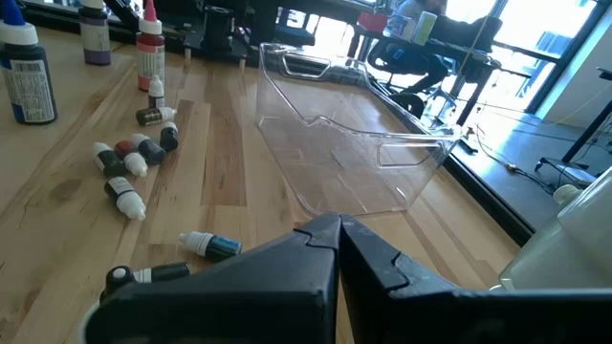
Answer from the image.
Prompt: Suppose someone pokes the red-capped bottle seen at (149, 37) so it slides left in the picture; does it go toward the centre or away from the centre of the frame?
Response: away from the centre

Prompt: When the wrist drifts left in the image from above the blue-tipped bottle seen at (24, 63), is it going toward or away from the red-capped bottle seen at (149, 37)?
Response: away from

